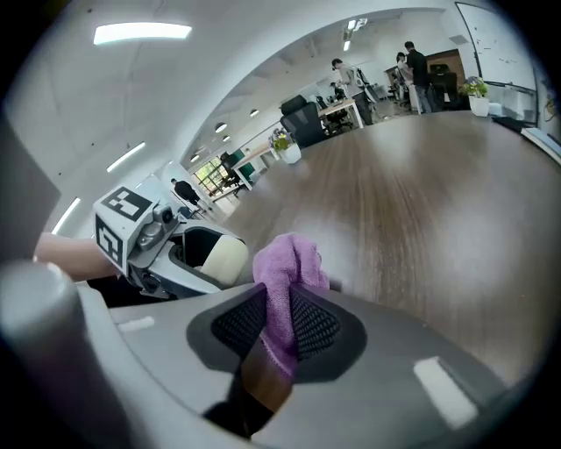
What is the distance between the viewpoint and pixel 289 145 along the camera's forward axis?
504 mm

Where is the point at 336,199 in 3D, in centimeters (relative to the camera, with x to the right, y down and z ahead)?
(10.8, -3.8, 24.7)

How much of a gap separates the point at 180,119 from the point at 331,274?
4924 mm

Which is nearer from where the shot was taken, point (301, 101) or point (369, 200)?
point (369, 200)

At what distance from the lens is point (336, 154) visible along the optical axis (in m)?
0.393

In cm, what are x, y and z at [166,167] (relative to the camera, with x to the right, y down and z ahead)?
(-431.8, -197.3, 392.2)

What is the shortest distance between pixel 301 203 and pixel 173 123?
508.1 centimetres

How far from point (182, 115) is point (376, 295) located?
4824 millimetres

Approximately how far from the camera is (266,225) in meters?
0.316

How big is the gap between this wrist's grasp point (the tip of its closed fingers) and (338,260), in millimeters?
100

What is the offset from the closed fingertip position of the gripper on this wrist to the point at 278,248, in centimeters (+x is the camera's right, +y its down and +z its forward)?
(0.5, -2.8, 0.3)

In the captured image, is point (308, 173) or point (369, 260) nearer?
point (369, 260)

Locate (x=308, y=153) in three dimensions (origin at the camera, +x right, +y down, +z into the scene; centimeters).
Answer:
(12.0, -28.7, 54.4)

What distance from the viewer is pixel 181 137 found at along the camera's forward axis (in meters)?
3.241

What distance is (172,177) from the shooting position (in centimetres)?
409.7

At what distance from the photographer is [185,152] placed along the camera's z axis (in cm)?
374.5

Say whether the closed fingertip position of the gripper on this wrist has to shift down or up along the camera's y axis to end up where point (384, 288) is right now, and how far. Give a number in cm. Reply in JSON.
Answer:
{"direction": "down", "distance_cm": 2.0}

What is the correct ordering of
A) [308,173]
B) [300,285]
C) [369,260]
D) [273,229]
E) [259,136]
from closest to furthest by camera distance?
1. [300,285]
2. [369,260]
3. [273,229]
4. [308,173]
5. [259,136]

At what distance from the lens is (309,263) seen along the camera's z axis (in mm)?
107

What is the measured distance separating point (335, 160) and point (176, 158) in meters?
5.900

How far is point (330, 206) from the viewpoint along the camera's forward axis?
9.61 inches

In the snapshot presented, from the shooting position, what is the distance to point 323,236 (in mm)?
204

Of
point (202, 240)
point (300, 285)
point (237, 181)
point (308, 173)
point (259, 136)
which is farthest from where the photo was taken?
point (237, 181)

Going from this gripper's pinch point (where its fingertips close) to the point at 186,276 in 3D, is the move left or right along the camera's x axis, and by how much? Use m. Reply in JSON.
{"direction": "left", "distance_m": 0.092}

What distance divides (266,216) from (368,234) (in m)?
0.250

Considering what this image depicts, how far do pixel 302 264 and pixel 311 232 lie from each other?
12.3cm
